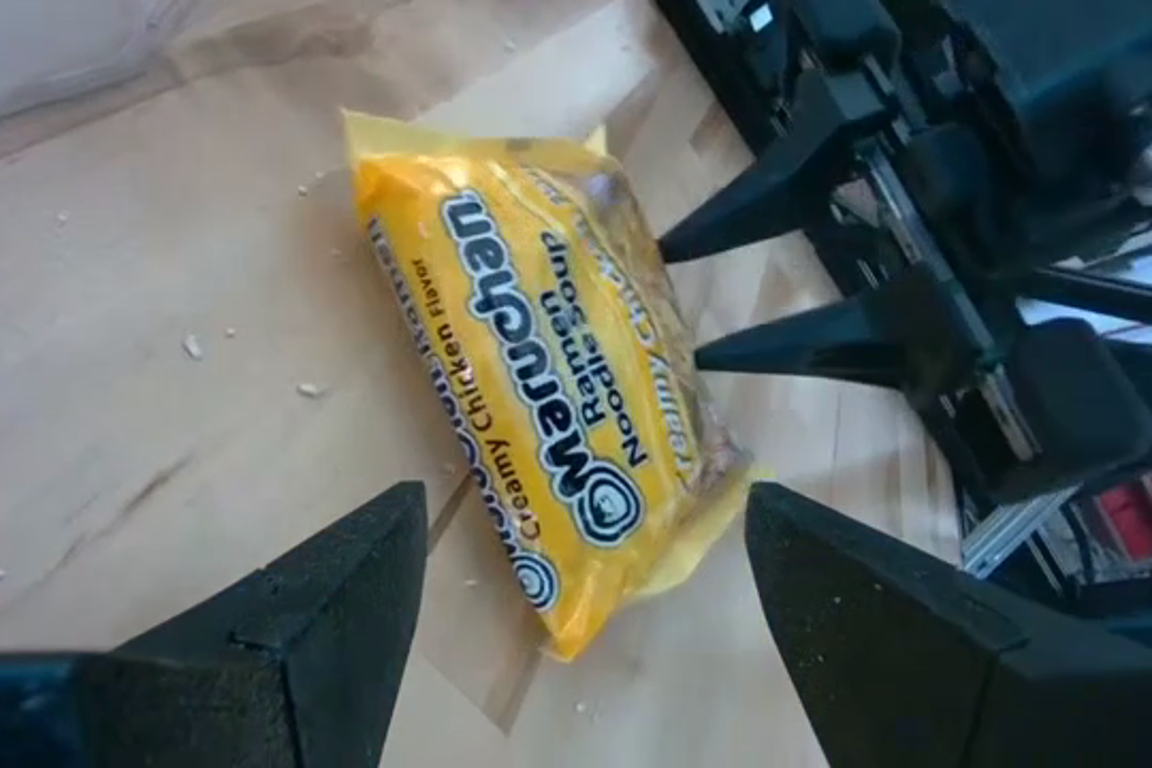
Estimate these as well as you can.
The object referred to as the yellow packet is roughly one hundred forty-one millimetres long.
